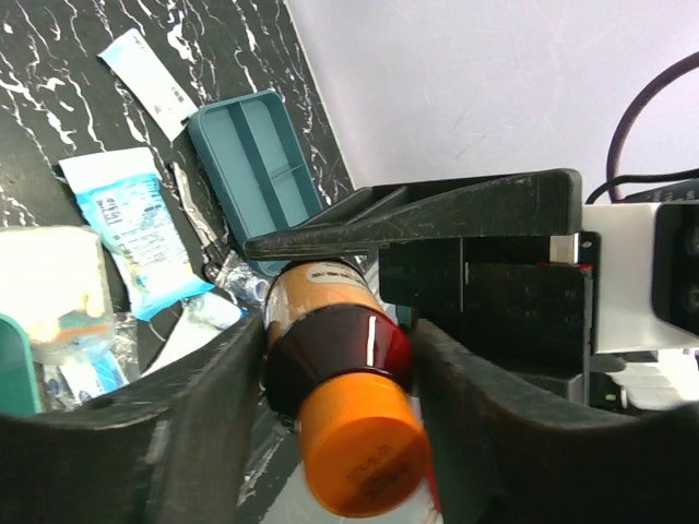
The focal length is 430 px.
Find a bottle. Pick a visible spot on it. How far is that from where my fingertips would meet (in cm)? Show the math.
Where the fingertips would meet: at (336, 319), depth ≈ 14.9 cm
Bottle: at (335, 379), depth ≈ 10.7 cm
Forward = object depth - fingertip depth = 10.7 - 14.9 = -4.2 cm
Right of the fingertips ≈ 0.0 cm
Down from the fingertips ≈ 1.0 cm
Total distance = √(forward² + right² + down²) = √((-4.2)² + 0.0² + 1.0²) = 4.3 cm
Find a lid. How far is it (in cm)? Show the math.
Position in the image: (363, 439)
Edges: (301, 456), (424, 432)
Span in pixels = √((424 - 301)² + (456 - 432)²) = 125 px
Real span ≈ 2.8 cm
Distance = focal length · real span / span in pixels = 430 · 2.8 / 125 = 9.6 cm
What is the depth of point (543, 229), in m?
0.149
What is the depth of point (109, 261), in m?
0.402
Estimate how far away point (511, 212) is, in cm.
15.3
